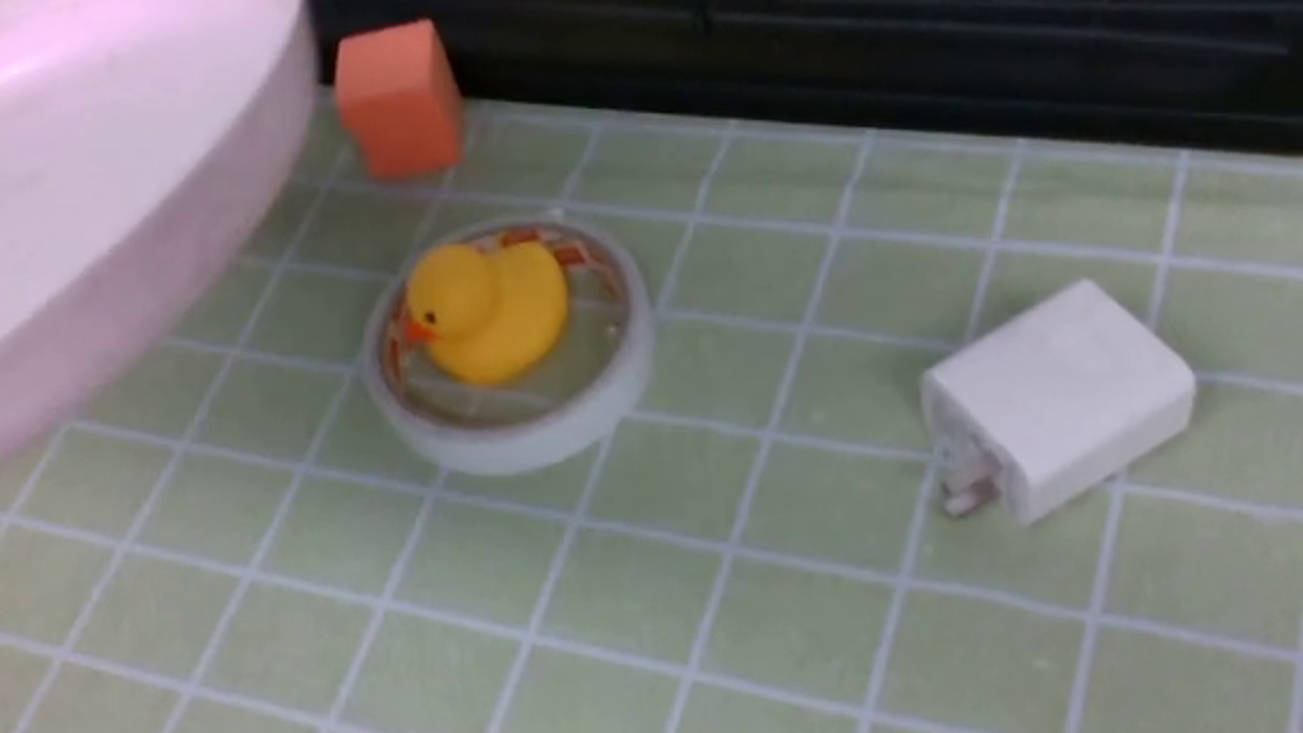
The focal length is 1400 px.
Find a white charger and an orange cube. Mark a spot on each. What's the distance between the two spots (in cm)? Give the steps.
White charger: pixel (1063, 401), depth: about 36.2 cm
Orange cube: pixel (396, 100), depth: about 46.8 cm
Difference across the image: about 21.3 cm
Depth difference = 46.8 - 36.2 = 10.6 cm
Total distance = sqrt(difference across the image^2 + depth difference^2) = sqrt(21.3^2 + 10.6^2) = 23.8 cm
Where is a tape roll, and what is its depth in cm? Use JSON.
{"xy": [518, 449], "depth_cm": 41.4}
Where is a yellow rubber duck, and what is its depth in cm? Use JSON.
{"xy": [481, 306], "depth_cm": 41.4}
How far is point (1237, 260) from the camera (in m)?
0.403
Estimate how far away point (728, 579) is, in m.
0.388
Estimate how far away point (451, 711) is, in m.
0.386
